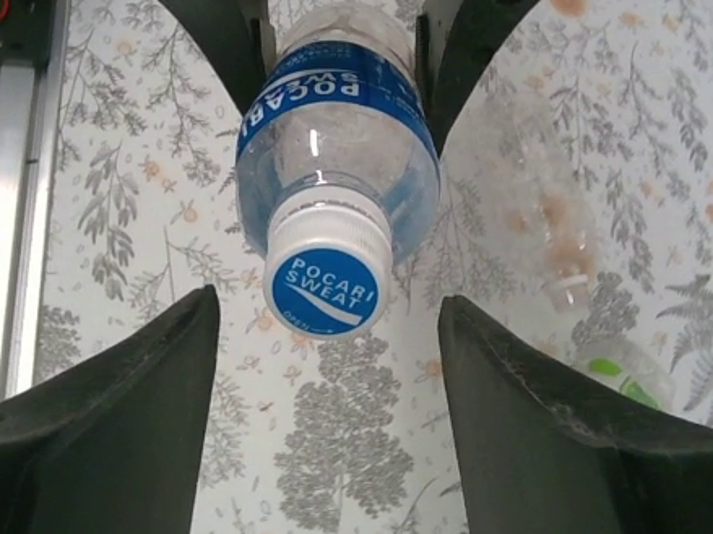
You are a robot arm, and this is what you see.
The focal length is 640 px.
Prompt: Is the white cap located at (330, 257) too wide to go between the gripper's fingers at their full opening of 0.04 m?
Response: No

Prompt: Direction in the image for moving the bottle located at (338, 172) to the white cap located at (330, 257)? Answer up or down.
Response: Down

